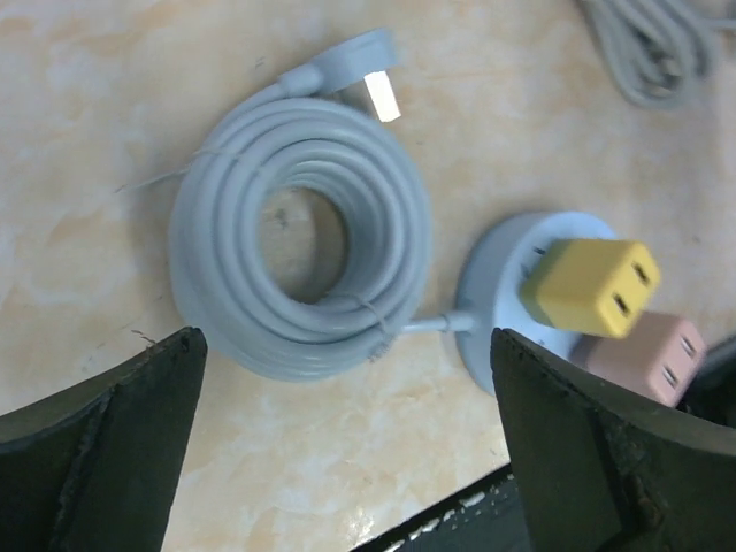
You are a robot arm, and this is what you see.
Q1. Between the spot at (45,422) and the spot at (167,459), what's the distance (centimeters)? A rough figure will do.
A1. around 4 centimeters

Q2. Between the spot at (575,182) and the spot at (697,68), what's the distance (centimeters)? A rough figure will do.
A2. around 9 centimeters

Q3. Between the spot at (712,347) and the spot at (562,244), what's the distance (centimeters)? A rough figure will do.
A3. around 23 centimeters

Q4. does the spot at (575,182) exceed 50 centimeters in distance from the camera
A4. no

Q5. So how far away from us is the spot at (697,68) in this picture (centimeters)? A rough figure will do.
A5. around 30 centimeters

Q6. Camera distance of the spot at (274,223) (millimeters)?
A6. around 214 millimeters

